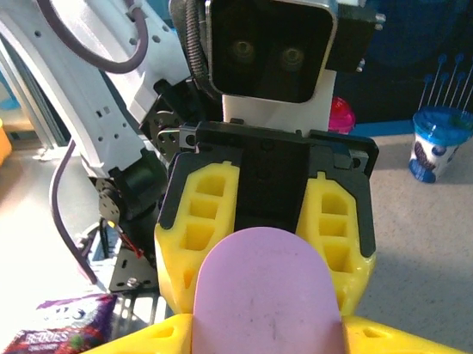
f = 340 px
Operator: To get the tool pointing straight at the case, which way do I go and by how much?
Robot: 0.0 centimetres left, 0.6 centimetres up
